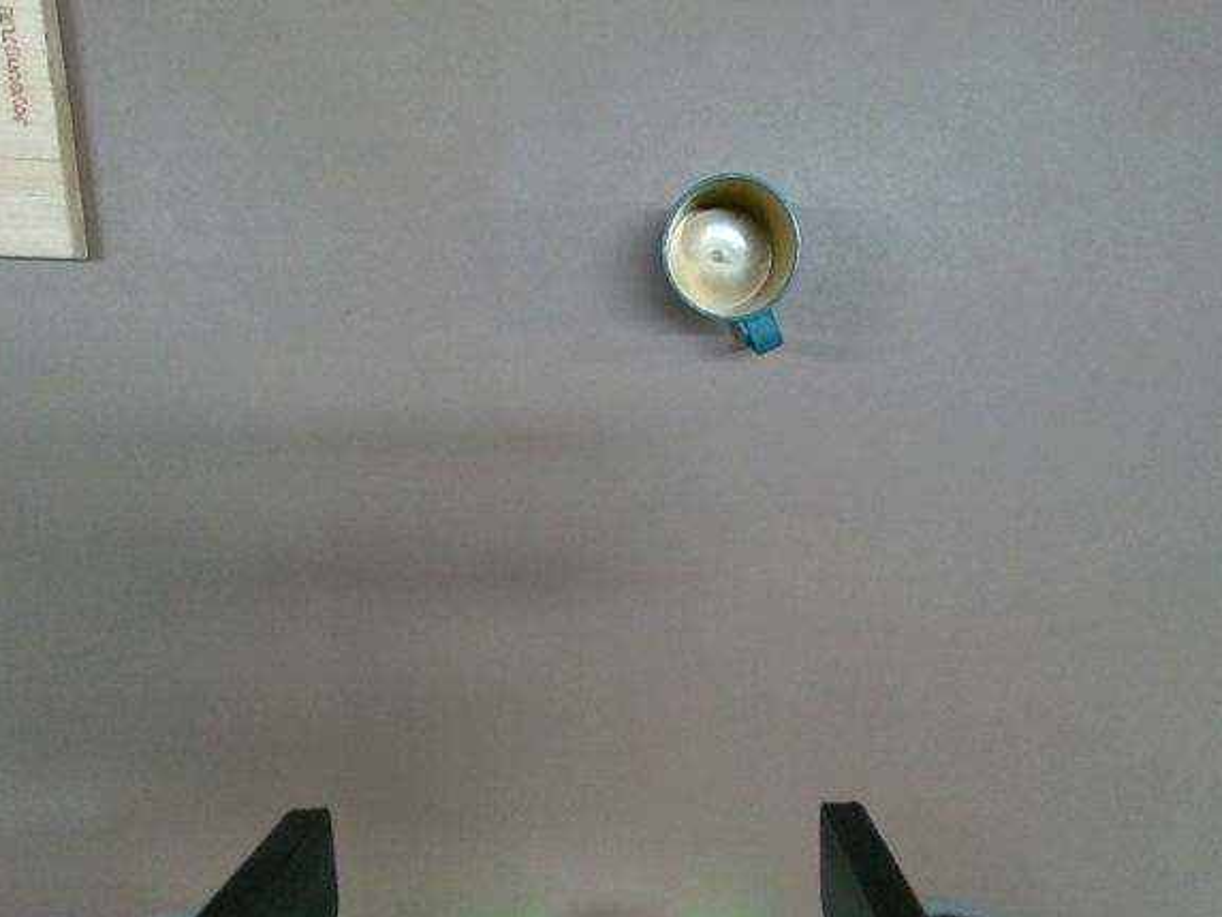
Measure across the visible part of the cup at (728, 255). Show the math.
Actual size ≈ 9.2 cm
Endpoints: (716, 319), (745, 176)
Size in pixels = √((745 − 716)² + (319 − 176)²) = 146 px
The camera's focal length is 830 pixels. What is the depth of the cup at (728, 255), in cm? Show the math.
Distance from the camera = focal length × actual size / size in pixels = 830 × 9.2 / 146 = 52.3 cm
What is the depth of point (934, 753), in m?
0.666
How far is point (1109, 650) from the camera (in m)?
0.636
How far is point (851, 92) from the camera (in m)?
0.541
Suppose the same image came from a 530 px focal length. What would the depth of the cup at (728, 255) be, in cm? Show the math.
Distance from the camera = focal length × actual size / size in pixels = 530 × 9.2 / 146 = 33.4 cm
